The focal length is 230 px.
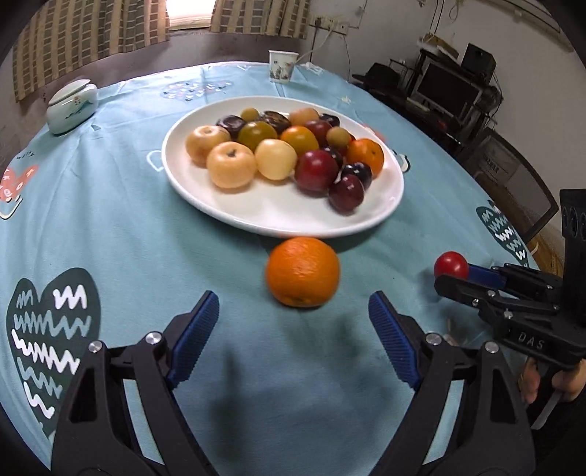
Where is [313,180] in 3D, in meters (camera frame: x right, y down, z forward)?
(0.017, -0.044, 0.188)

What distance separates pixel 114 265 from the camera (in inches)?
5.18

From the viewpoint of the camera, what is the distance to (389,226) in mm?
212

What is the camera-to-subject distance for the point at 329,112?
0.296 metres

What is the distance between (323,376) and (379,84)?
1.370 m

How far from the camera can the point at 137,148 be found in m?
0.221

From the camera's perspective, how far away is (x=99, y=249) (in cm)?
13.5

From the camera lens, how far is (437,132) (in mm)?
821

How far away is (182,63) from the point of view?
747mm

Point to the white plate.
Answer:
(278, 216)

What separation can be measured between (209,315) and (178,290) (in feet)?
0.162

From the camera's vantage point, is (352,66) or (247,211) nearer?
(247,211)

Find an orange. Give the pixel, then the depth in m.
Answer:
(302, 271), 0.121 m

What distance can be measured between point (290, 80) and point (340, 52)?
88.1cm

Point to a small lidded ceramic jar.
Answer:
(72,106)

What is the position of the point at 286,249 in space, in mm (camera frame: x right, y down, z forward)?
(-4, 10, 128)

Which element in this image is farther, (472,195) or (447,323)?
(472,195)

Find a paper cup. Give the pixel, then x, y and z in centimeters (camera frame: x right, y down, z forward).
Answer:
(282,66), at (-2.4, -39.1, 42.6)

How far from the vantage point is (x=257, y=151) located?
0.191 meters

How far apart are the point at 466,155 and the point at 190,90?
0.972 m

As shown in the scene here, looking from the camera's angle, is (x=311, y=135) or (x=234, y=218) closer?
(x=234, y=218)
